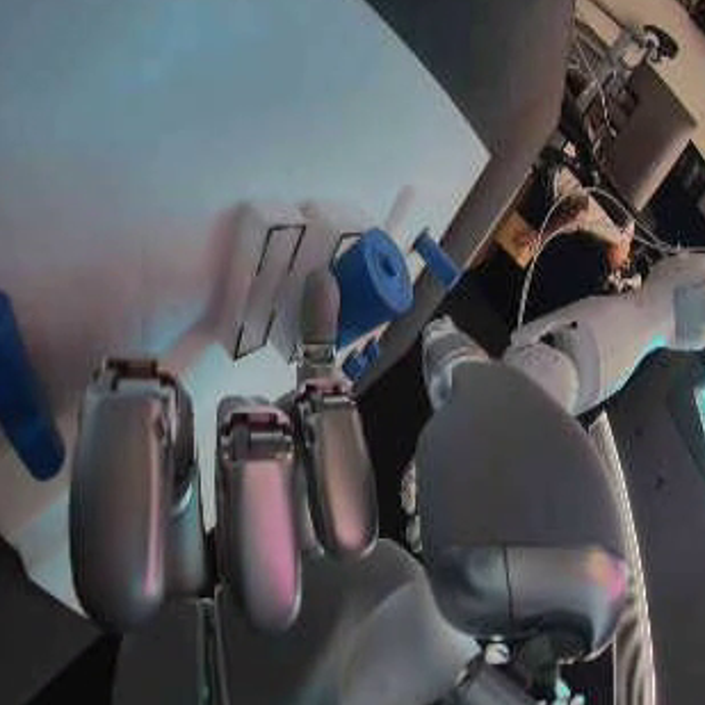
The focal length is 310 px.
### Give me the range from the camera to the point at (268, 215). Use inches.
Approximately 4.0 in.

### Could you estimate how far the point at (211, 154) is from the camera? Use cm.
7.7 cm from the camera.

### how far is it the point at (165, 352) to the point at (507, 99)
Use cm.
Best guess: 30.0 cm.

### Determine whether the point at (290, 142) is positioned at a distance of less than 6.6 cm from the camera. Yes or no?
no

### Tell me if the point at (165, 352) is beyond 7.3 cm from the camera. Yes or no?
yes

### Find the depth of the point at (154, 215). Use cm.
7.3 cm or so.

